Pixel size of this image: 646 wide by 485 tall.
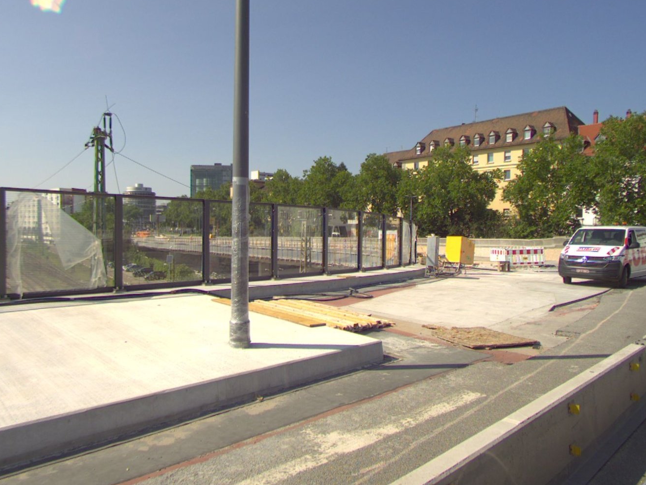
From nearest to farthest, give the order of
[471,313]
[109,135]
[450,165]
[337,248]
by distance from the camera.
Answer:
[471,313] < [109,135] < [337,248] < [450,165]

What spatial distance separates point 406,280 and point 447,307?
4.97m

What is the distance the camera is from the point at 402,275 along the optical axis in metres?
16.2

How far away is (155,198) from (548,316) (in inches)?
316

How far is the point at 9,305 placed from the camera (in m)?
7.11

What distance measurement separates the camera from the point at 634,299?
1223 centimetres

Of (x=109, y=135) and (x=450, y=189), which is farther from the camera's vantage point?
(x=450, y=189)

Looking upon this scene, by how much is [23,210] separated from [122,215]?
1.71 meters

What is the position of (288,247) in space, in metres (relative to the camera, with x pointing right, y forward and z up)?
(-3.71, 51.41, -0.45)

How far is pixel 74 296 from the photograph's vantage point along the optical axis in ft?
26.9

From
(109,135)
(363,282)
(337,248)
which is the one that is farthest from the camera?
(337,248)

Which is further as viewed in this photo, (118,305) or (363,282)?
(363,282)

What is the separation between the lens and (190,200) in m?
10.2

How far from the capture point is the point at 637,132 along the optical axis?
204ft

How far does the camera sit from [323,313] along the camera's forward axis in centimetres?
842

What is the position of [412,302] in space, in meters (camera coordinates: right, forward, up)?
(1.94, 10.98, -1.26)

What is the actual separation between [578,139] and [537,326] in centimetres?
6725

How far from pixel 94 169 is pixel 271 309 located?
50.0 feet

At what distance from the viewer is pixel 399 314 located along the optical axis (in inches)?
369

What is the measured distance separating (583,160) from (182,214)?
6631cm

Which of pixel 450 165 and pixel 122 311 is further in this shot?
pixel 450 165

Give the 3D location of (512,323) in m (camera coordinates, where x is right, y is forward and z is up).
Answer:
(3.38, 9.13, -1.39)

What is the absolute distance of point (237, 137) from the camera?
18.0 ft
